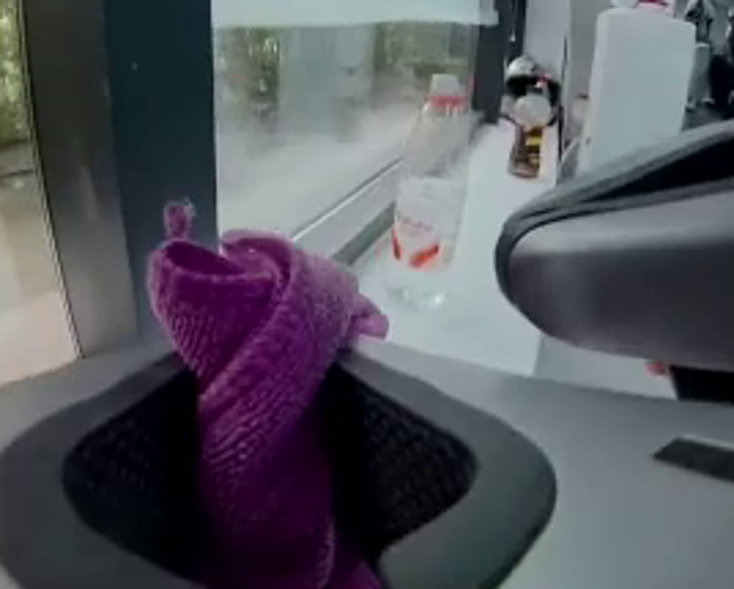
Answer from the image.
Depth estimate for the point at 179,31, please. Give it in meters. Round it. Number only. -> 0.18
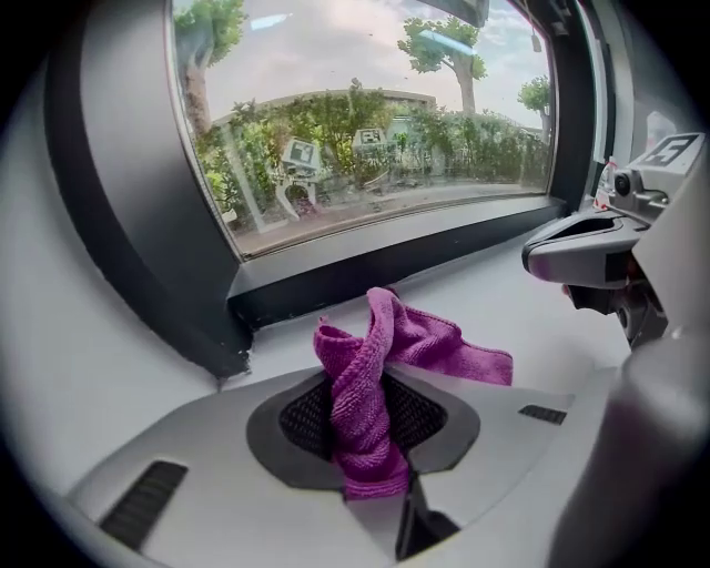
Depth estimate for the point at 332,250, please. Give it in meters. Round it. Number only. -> 0.18
